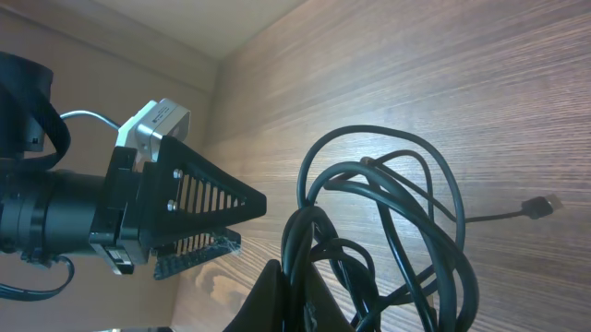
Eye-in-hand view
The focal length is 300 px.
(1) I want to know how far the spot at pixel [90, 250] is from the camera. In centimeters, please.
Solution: 19.0
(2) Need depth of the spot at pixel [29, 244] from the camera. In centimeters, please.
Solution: 18.1
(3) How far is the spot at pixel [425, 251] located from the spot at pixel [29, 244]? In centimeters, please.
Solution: 34.4
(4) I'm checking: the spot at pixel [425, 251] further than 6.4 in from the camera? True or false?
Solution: True
